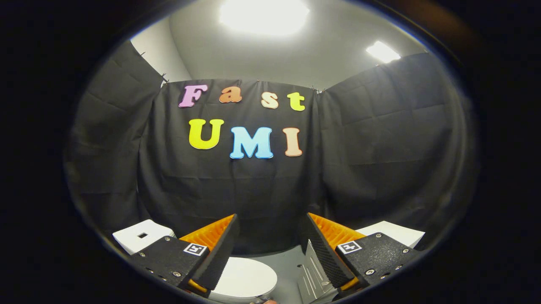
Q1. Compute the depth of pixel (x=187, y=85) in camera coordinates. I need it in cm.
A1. 113.5 centimeters

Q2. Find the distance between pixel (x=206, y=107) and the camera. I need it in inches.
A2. 45.4 inches

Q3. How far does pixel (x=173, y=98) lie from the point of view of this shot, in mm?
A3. 1040 millimeters

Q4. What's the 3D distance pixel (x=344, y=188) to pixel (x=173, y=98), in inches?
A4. 73.2 inches

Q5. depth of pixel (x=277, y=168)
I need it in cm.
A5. 114.5 centimeters

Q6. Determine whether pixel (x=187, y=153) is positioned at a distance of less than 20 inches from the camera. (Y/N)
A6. N

